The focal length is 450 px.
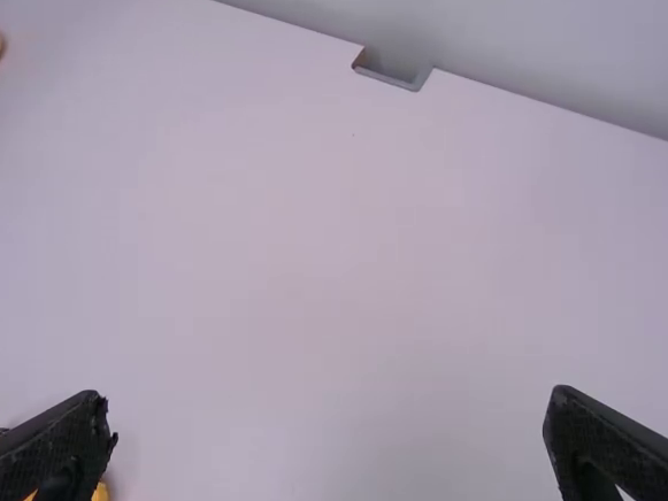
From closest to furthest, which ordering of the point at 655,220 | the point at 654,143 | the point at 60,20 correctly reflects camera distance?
the point at 655,220
the point at 654,143
the point at 60,20

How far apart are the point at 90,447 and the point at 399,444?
202 mm

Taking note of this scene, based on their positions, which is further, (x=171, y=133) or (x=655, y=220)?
(x=171, y=133)

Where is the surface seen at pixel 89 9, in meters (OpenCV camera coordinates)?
(-0.255, -0.251, 0.457)

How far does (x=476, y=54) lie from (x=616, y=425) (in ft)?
1.184

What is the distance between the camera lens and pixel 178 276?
316 mm

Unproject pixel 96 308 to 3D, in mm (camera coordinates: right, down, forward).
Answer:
(-167, 41, 310)

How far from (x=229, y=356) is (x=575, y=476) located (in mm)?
233

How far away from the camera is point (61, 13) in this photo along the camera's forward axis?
1.507ft

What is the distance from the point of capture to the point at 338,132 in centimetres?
35.8

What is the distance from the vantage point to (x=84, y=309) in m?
0.311

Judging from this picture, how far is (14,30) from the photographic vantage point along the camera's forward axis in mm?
454

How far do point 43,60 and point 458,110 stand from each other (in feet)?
1.301

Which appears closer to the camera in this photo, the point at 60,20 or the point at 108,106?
the point at 108,106

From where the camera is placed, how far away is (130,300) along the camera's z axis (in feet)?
1.020

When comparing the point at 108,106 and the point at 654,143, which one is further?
the point at 108,106

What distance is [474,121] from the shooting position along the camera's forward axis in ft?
1.151

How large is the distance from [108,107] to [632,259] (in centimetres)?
42.7

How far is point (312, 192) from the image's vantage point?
1.102 feet

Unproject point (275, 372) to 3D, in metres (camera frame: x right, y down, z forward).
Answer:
(-0.037, 0.076, 0.280)

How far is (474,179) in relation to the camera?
328mm

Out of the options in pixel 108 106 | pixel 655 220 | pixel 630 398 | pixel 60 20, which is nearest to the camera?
pixel 630 398

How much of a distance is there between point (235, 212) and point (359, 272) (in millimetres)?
105
